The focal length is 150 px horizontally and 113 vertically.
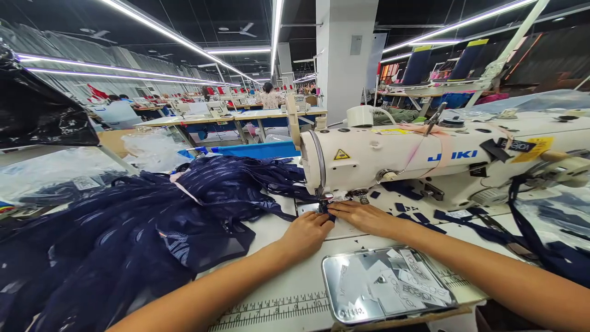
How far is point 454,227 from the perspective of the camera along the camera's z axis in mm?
292

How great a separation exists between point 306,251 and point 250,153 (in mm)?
681

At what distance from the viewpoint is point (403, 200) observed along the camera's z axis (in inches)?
14.17

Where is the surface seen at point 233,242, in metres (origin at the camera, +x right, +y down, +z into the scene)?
(-0.136, 0.201, 0.290)

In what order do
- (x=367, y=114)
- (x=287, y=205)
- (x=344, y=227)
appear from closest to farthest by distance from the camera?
(x=367, y=114) < (x=344, y=227) < (x=287, y=205)

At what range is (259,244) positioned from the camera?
0.924 feet

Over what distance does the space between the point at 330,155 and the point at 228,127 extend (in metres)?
2.167

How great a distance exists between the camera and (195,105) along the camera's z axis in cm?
173.4

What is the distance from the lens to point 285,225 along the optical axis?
318 millimetres

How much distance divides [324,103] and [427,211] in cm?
223.5

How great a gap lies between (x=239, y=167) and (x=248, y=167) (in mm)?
24

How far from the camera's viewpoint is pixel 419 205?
348mm

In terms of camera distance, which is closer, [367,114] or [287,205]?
[367,114]

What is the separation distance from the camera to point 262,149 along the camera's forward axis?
0.844 meters

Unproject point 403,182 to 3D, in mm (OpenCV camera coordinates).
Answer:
(285, 61, 412)

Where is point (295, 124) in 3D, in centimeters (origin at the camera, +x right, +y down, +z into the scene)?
(-1.1, -8.3, 22.2)

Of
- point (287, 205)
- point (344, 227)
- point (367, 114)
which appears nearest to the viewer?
point (367, 114)

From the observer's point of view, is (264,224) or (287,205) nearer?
(264,224)

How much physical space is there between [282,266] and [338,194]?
16.9cm

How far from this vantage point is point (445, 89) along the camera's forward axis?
0.456 metres

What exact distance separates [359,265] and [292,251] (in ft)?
0.385

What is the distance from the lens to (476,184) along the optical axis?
25.4 cm
